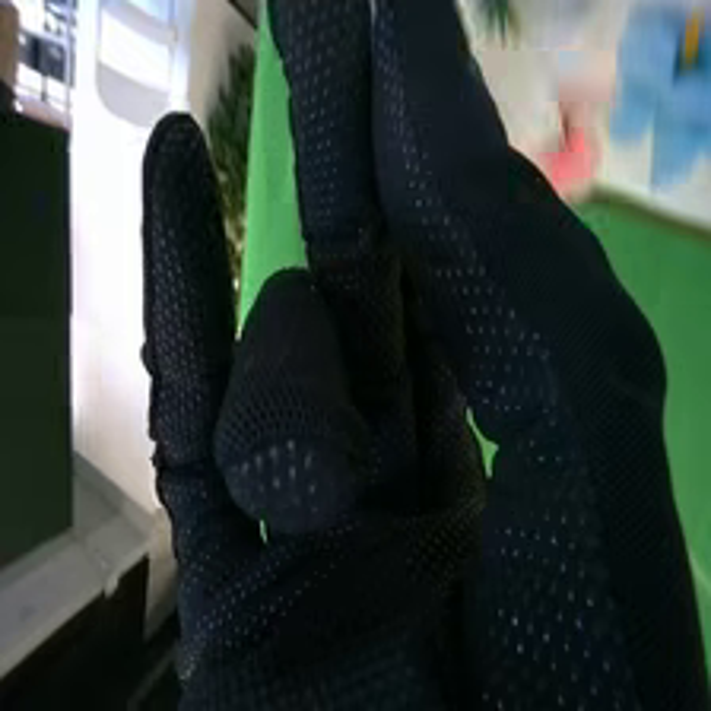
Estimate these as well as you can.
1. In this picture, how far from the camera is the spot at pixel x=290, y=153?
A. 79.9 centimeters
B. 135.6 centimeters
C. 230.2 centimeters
A
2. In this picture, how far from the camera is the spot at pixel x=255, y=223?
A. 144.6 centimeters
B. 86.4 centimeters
B
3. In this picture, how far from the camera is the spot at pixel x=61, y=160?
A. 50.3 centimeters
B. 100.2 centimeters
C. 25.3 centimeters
A
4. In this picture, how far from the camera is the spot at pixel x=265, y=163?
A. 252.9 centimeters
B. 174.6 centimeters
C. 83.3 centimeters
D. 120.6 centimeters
C
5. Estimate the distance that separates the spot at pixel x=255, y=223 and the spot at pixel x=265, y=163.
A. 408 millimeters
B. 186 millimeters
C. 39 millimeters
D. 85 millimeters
D
